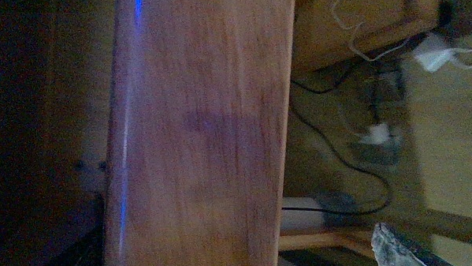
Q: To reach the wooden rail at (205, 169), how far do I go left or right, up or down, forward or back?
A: left by 1.2 cm / up by 3.2 cm / back by 1.5 cm
